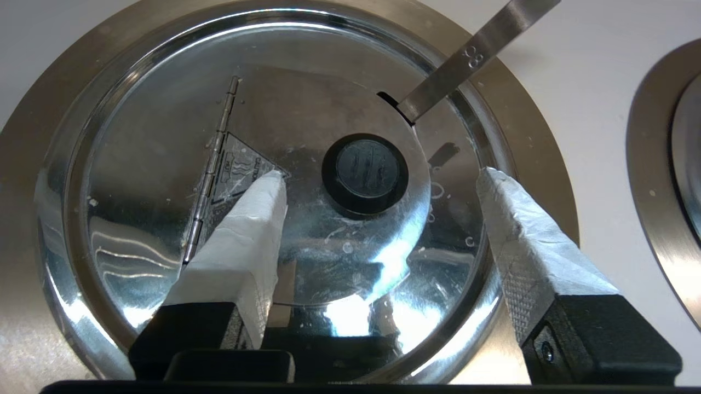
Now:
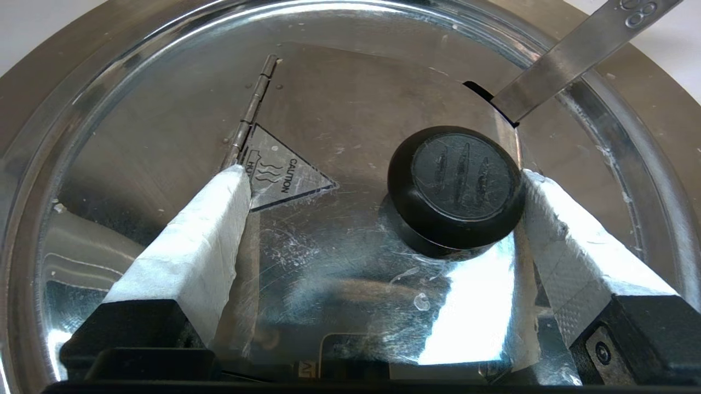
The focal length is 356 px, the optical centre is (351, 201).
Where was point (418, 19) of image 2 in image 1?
[344, 40]
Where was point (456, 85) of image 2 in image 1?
[372, 95]
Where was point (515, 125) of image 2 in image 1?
[412, 124]
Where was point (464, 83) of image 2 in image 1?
[377, 93]
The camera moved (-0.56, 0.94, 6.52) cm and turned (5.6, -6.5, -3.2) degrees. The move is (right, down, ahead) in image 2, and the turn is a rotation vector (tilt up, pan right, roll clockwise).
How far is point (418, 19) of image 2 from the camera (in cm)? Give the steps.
Same point in image 1: (344, 40)
Lens distortion: small
Corrected for the turn = (344, 40) rotated by (-5.6, 6.5, 3.2) degrees = (392, 80)
Parallax in y = 80 − 19 = 61 px
Pixels from centre = 80 − 201 = -121 px
Depth = (focal length × move down − pixels from centre × move ahead) / parallax = (356 × 0.94 − (-121) × 6.52) / 61 = (334.64 − (-788.92)) / 61 = 1123.56 / 61 = 18.4 cm
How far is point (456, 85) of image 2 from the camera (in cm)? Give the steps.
Same point in image 1: (372, 95)
Lens distortion: small
Corrected for the turn = (372, 95) rotated by (-5.6, 6.5, 3.2) degrees = (417, 133)
Parallax in y = 133 − 85 = 48 px
Pixels from centre = 133 − 201 = -68 px
Depth = (focal length × move down − pixels from centre × move ahead) / parallax = (356 × 0.94 − (-68) × 6.52) / 48 = (334.64 − (-443.36)) / 48 = 778 / 48 = 16.2 cm
